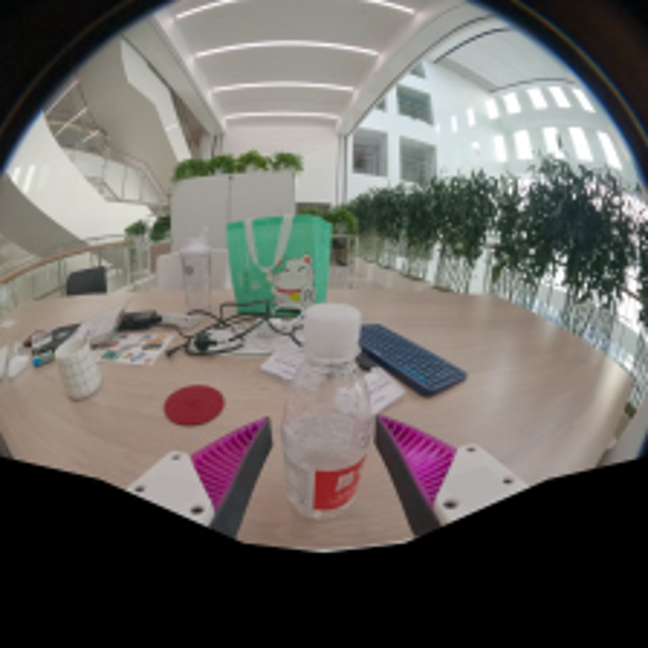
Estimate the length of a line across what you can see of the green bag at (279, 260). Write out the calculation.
Actual size ~ 21.9 cm
Opposite edges: (279, 218), (279, 308)
Size in pixels = 308 - 218 = 90 px
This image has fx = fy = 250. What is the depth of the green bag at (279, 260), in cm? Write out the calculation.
Depth = focal length * actual size / size in pixels = 250 * 21.9 / 90 = 60.8 cm
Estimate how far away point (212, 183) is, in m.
2.435
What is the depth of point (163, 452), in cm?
20.3
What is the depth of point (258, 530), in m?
0.144
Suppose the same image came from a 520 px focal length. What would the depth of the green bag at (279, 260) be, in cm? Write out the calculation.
Depth = focal length * actual size / size in pixels = 520 * 21.9 / 90 = 126.5 cm
